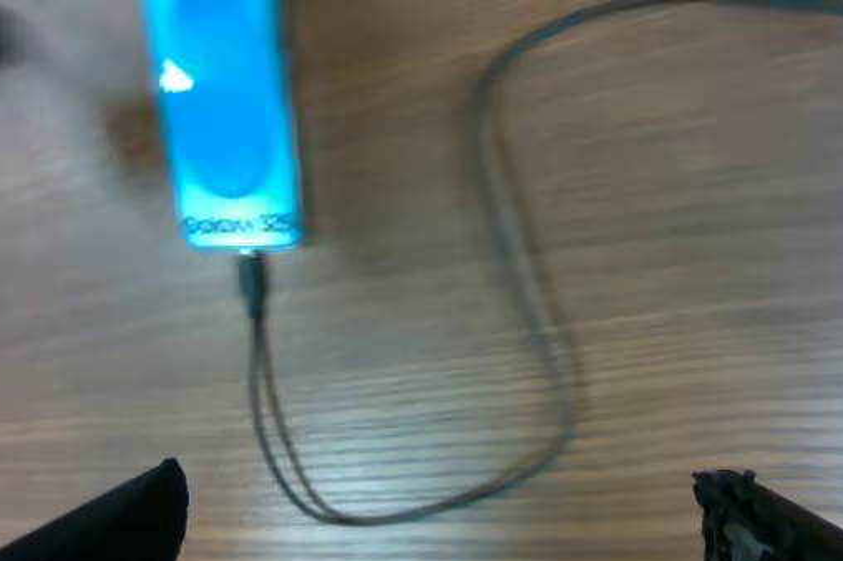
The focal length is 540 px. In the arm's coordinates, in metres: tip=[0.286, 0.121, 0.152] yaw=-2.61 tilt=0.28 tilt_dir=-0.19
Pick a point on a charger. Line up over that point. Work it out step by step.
Charger: at (538, 339)
Where the gripper would land: (522, 289)
Offset right in the image ≈ 0.008 m
Offset up in the image ≈ -0.023 m
Image right, in the arm's axes = (cos(yaw), sin(yaw)) = (cos(-2.61), sin(-2.61)) = (-0.862, -0.507)
Image up, in the arm's axes = (-sin(yaw), cos(yaw)) = (0.507, -0.862)
Move = offset right * image right + offset up * image up = 0.008 * (-0.862, -0.507) + (-0.023) * (0.507, -0.862) = (-0.019, 0.016) m
Target = tip + move = (0.286, 0.121) + (-0.019, 0.016) = (0.267, 0.137) m
Distance to move = sqrt((-0.019)^2 + 0.016^2) = 0.025 m
Lined up before moving (within 0.02 m)? 0.025 >= 0.02, so no
